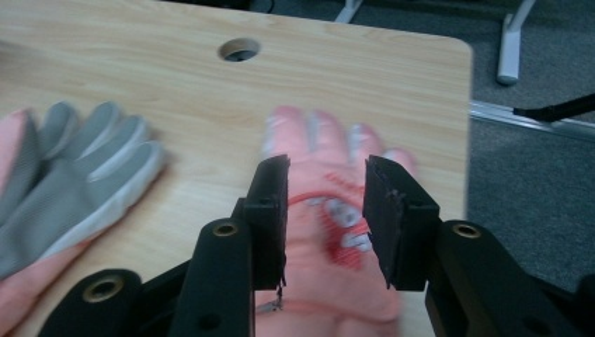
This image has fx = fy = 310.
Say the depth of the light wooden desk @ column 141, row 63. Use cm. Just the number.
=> 35.0
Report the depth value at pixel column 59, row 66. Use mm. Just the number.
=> 357
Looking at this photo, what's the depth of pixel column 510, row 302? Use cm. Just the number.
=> 4.9
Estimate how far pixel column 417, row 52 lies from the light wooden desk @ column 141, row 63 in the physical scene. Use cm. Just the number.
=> 31.1
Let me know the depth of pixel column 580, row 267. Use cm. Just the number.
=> 75.2
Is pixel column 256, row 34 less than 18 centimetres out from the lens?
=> No
